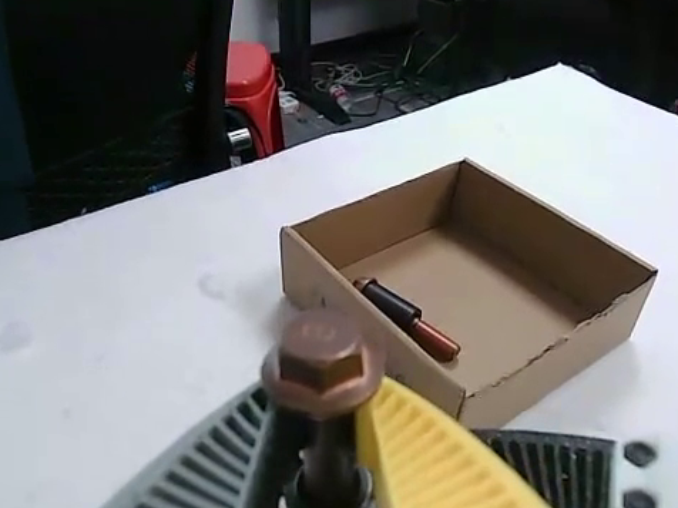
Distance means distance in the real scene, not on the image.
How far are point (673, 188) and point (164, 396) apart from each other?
41.8cm

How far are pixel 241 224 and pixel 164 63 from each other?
12.18 inches

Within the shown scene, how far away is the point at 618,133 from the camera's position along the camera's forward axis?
1.925 ft

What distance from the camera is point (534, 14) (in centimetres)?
192.3

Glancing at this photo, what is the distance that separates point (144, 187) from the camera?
78.3cm

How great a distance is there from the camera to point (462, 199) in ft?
1.48

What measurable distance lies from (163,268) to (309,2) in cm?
231.5

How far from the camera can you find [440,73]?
2.80 m

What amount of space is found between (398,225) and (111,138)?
403 millimetres

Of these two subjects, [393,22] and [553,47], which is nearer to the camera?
[553,47]

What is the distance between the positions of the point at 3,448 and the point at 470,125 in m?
0.45

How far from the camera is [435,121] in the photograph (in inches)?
23.57

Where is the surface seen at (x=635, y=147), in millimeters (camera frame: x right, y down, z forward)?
(263, -95, 565)

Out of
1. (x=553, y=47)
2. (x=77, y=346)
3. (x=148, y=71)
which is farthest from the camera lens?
(x=553, y=47)

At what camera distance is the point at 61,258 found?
43.1 cm

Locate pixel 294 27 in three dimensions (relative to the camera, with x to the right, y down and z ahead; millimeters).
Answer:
(-178, -900, 2564)

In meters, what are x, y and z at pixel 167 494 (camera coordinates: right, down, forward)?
(-0.024, 0.033, 0.090)

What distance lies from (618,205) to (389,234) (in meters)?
0.19

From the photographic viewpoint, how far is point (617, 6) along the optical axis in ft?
5.50

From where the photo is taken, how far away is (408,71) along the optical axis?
115.48 inches

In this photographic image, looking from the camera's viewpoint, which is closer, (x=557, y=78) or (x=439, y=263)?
(x=439, y=263)

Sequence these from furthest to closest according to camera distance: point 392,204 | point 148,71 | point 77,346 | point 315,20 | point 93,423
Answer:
point 315,20
point 148,71
point 392,204
point 77,346
point 93,423
